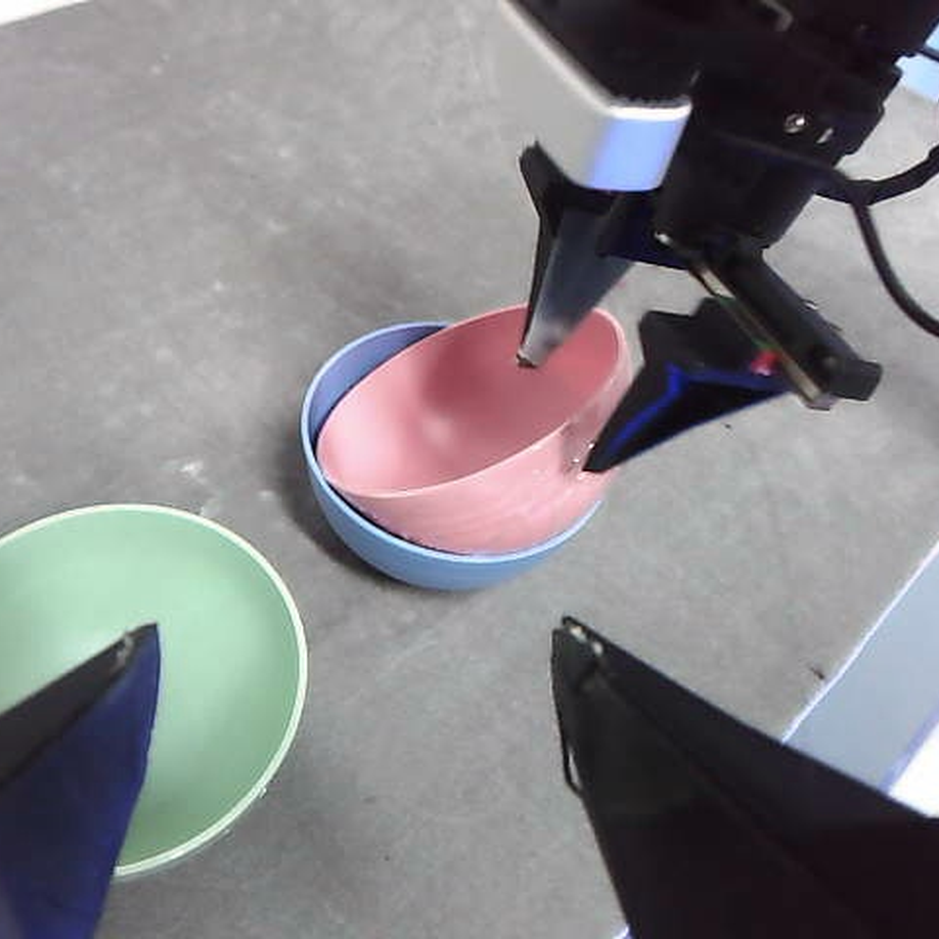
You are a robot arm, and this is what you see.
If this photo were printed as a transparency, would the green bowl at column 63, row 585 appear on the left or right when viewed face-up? left
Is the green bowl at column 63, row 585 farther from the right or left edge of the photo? right
